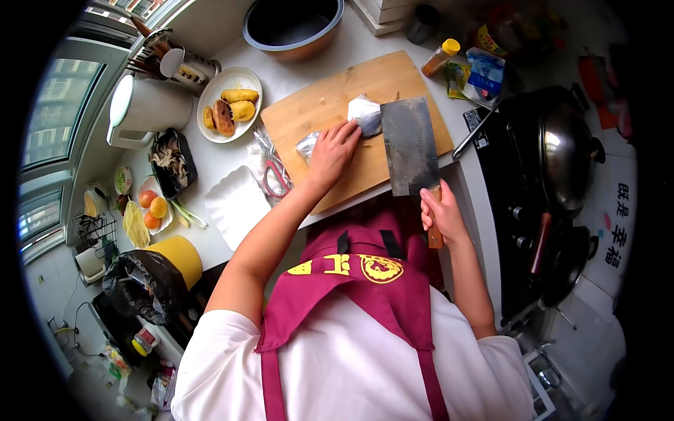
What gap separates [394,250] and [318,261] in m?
0.174

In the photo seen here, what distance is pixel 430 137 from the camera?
0.370 metres

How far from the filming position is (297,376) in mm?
150

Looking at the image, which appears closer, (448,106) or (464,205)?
(448,106)

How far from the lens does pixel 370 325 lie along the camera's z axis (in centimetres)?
22.6

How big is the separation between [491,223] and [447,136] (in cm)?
28.4

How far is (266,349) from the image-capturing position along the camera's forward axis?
0.172 m

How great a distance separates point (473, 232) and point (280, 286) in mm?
564

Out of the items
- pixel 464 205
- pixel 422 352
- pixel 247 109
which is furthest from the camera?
pixel 464 205

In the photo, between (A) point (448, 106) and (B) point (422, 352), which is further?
(A) point (448, 106)

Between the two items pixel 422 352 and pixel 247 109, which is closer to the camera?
pixel 422 352

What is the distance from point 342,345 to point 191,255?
0.528m

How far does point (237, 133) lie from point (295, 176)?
19.4 centimetres

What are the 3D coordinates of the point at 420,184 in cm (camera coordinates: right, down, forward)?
(13.8, -4.8, 40.4)

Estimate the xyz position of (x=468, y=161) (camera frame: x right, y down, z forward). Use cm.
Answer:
(31.0, -12.3, 49.4)

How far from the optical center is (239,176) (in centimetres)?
47.7

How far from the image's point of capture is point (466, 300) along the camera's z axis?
34.4 cm

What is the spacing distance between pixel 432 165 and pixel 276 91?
406mm

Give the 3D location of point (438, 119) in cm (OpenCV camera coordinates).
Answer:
(21.1, -21.2, 45.4)

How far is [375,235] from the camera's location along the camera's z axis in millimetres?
466

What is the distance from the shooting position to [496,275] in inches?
22.41

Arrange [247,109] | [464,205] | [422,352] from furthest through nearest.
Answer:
[464,205] → [247,109] → [422,352]

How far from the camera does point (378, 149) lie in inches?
18.49
